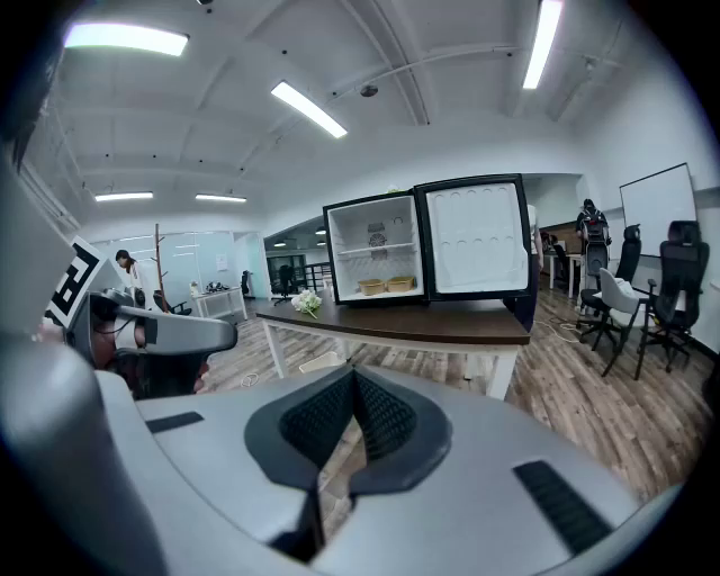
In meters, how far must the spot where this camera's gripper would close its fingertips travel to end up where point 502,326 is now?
0.511

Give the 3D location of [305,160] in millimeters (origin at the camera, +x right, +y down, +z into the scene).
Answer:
(-1256, -2937, 3444)

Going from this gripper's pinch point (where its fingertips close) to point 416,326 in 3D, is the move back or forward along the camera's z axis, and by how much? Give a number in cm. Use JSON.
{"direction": "forward", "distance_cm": 40.2}

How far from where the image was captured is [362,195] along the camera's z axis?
10.543 feet

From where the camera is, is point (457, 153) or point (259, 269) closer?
point (457, 153)

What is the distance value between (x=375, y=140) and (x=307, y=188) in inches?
74.81

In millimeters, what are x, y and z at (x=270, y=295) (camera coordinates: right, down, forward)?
(-2662, 373, 4826)

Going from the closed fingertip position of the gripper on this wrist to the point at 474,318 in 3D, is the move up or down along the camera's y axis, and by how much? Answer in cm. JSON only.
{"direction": "down", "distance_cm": 6.4}

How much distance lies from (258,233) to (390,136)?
448.1 centimetres

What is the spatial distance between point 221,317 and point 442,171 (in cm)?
581.1

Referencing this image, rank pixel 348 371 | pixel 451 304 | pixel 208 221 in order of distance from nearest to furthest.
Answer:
pixel 348 371, pixel 451 304, pixel 208 221

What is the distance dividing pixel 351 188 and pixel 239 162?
2.767 metres

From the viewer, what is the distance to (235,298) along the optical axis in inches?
156.18

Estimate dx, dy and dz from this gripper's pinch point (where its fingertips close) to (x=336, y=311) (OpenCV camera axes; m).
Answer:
(-0.092, 0.079, 0.681)

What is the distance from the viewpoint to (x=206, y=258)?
142.04 inches

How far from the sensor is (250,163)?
3156 millimetres

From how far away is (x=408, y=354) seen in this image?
157.6 cm

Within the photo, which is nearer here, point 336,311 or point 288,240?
point 336,311

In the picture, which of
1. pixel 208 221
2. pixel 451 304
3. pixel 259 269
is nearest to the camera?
pixel 451 304

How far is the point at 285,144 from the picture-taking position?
2996 mm

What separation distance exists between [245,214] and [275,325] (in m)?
5.368

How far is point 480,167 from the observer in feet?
7.043

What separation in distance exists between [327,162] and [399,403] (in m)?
4.272

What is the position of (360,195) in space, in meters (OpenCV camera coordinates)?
(0.051, -1.797, 3.236)

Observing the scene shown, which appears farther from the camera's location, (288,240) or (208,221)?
(288,240)

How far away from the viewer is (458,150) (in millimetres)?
2232

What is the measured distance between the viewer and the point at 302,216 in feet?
13.156
